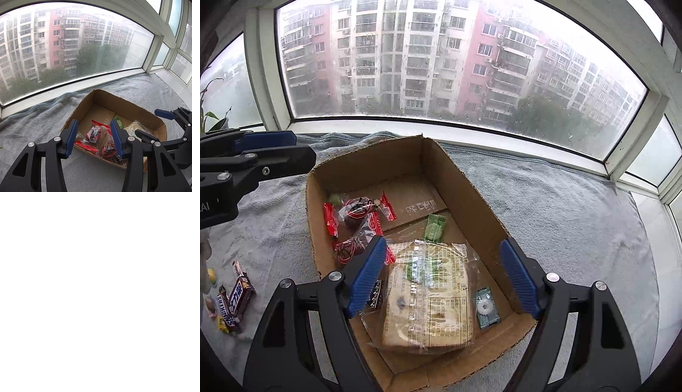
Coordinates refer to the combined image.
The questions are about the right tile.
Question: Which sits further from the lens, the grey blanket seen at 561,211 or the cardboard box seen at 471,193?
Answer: grey blanket

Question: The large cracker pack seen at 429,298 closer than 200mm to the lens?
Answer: Yep.

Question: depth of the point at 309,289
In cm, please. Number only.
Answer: 6.0

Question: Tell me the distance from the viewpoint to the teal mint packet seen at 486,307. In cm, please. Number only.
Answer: 16.6

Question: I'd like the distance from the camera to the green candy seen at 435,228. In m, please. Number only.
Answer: 0.220

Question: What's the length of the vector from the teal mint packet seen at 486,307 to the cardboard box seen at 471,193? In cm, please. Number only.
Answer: 12.8

